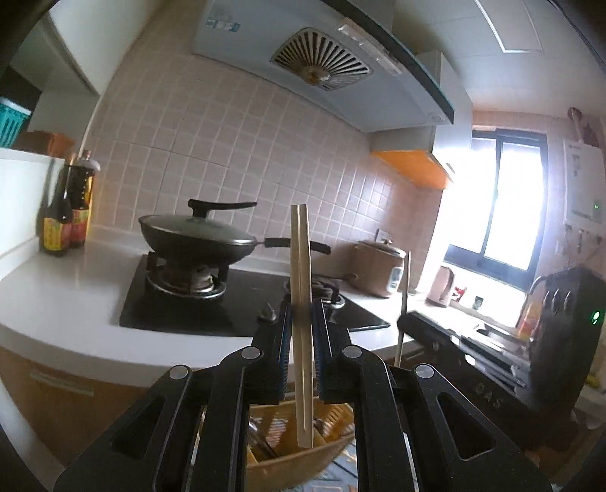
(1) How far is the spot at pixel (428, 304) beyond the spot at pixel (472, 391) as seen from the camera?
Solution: Around 44.0 inches
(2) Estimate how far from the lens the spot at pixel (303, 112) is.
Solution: Around 34.5 inches
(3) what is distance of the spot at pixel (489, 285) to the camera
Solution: Around 45.4 inches
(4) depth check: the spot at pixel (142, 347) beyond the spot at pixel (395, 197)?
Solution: No
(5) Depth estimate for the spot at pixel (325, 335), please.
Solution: Around 3.6 inches
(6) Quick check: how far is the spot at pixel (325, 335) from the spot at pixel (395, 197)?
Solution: Around 53.9 inches
